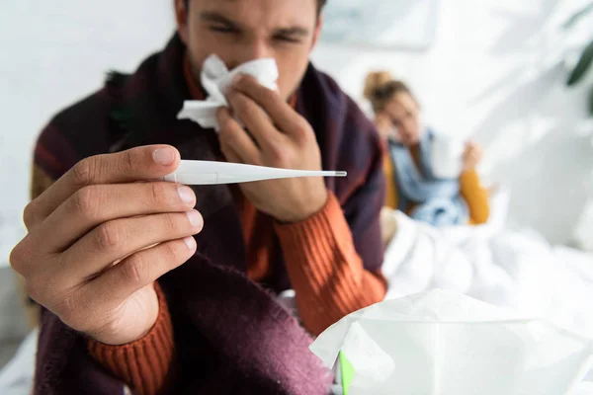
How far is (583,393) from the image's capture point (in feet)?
0.98

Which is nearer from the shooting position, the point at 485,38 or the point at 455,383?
the point at 455,383

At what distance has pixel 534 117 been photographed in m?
1.37

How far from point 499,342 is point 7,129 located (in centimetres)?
116

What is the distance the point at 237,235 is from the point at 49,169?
1.02 ft

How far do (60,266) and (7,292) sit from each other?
0.91 meters

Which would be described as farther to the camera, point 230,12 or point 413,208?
point 413,208

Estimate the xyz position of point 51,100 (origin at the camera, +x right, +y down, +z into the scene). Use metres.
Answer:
(-0.64, -0.26, 0.99)

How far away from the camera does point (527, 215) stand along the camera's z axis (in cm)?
139

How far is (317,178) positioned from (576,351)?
30 cm

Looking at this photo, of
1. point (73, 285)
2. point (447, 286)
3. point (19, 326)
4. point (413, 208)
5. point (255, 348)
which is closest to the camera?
point (73, 285)

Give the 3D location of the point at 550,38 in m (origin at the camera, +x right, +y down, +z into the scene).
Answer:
(0.88, -0.55, 1.30)

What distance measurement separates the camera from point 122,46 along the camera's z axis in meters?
1.01

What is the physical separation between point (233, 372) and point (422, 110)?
1193mm

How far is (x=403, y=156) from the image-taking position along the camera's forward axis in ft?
4.10

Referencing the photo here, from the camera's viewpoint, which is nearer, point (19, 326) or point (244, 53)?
point (244, 53)

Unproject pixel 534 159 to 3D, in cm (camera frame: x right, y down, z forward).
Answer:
(88, -14, 140)

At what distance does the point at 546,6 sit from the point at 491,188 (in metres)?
0.63

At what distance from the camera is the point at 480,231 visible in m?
1.01

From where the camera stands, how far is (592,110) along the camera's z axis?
1.32 m

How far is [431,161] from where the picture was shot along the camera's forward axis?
4.09ft

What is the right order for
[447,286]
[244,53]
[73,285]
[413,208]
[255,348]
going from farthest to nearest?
[413,208], [447,286], [244,53], [255,348], [73,285]

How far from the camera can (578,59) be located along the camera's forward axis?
1.25m
